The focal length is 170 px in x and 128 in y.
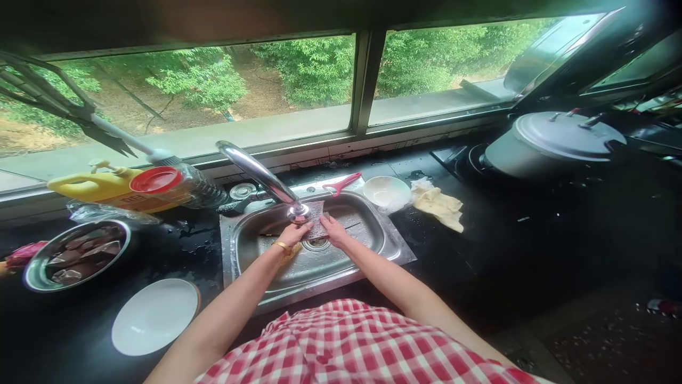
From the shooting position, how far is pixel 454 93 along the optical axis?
29.61 inches

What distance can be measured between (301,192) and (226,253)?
317 mm

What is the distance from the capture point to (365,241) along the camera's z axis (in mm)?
609

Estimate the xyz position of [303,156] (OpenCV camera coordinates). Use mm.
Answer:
(-135, -158, 603)

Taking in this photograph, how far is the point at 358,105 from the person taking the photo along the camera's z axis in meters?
0.455

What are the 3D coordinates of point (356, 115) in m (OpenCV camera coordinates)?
(0.044, -0.288, 0.490)

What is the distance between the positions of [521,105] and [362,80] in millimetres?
707

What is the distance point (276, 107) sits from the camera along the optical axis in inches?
253.18

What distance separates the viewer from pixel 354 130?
21.78 inches

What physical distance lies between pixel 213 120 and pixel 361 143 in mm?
7646

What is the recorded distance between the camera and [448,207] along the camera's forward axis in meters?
0.533

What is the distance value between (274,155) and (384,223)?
463 mm

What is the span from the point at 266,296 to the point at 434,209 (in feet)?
1.840

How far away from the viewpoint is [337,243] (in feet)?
1.385

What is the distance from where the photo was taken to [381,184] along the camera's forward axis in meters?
0.568

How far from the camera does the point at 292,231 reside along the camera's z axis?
1.345 feet

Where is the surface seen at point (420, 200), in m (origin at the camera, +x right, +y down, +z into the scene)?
(0.260, 0.047, 0.552)

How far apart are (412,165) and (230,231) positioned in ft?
2.333
